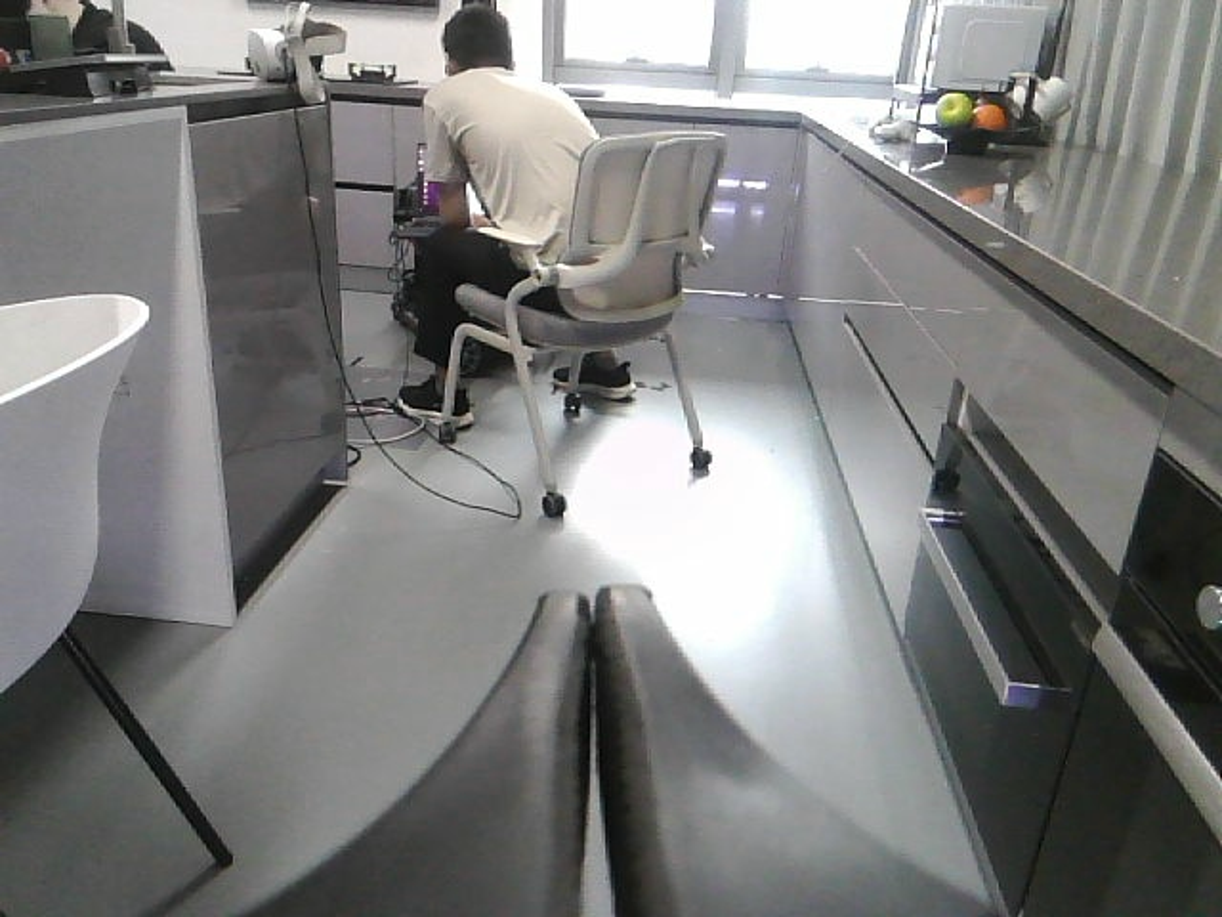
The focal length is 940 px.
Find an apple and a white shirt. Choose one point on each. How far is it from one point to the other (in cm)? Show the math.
Apple: at (951, 113), depth ≈ 209.7 cm
White shirt: at (510, 134), depth ≈ 222.6 cm
Offset across the image ≈ 98.5 cm
Depth offset = 222.6 - 209.7 = 12.9 cm
Total distance = √(offset across the image² + depth offset²) = √(98.5² + 12.9²) = 99.3 cm
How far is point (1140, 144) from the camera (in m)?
2.235
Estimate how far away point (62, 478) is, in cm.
83.2
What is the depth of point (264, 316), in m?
1.758
